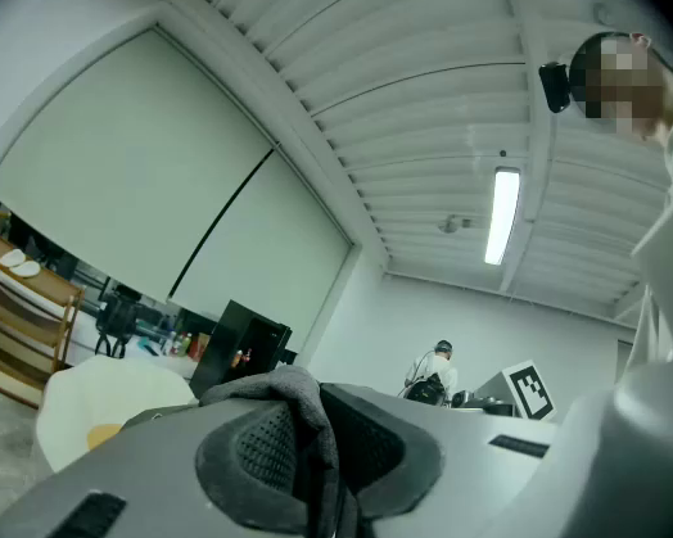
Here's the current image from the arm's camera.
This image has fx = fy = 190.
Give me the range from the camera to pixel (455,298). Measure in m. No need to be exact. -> 2.93 m.
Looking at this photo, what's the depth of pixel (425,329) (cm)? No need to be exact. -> 287 cm.
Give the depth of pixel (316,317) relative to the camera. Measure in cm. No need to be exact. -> 258 cm.
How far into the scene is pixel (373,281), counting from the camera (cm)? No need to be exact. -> 334 cm.
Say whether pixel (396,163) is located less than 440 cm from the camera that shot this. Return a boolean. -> True
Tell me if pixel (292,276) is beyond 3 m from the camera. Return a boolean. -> False
